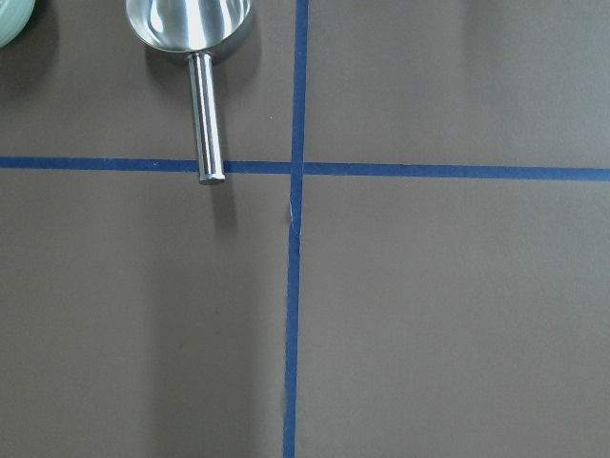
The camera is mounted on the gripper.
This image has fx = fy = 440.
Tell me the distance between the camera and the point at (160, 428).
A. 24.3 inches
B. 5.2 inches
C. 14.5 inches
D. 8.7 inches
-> C.
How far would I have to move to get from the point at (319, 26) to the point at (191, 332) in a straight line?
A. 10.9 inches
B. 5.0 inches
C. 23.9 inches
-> A.
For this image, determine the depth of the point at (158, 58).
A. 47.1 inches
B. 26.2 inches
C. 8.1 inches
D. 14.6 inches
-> D.
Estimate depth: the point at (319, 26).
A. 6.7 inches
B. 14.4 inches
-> B.
